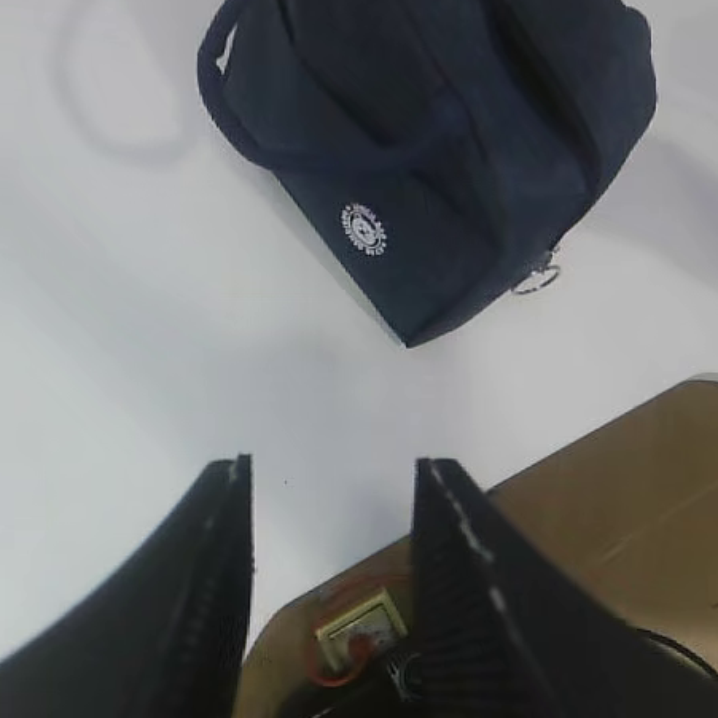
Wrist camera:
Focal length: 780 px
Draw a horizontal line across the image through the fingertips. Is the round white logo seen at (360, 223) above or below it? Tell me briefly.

In the image, the round white logo seen at (360, 223) is above the fingertips.

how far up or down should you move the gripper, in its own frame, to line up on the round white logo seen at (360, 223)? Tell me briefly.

Move 4.2 centimeters down.

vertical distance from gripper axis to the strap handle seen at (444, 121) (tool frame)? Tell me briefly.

A correction of 2.7 centimeters up.

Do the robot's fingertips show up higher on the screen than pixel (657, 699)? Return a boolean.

True.

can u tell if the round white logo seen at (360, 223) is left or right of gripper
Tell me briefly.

The answer is right.

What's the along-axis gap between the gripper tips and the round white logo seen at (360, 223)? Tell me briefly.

I'd say 33.7 centimeters.

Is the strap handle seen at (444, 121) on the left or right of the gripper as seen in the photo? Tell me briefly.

That's right.

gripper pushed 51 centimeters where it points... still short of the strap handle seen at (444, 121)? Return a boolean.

false

